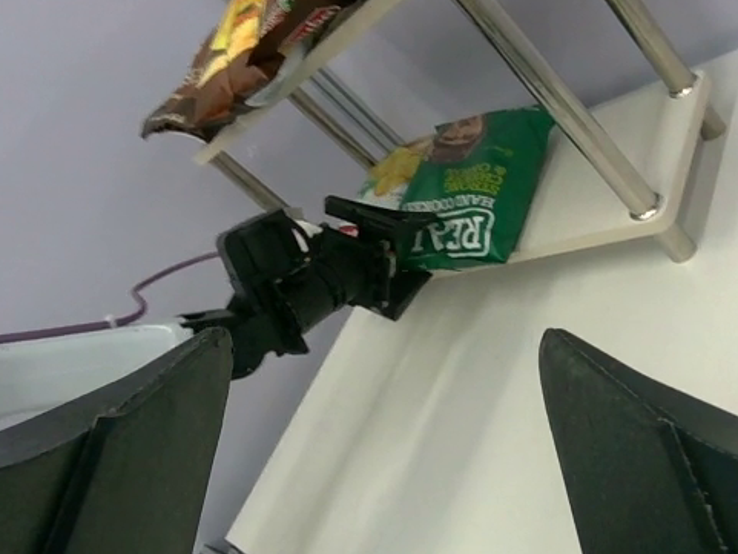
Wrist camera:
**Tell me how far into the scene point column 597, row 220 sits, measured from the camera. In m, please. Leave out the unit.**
0.545

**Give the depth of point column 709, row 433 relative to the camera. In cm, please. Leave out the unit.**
8.1

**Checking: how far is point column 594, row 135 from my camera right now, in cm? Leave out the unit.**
46.6

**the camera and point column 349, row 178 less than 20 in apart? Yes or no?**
no

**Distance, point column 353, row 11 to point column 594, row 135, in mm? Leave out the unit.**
212

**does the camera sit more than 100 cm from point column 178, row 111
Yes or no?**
no

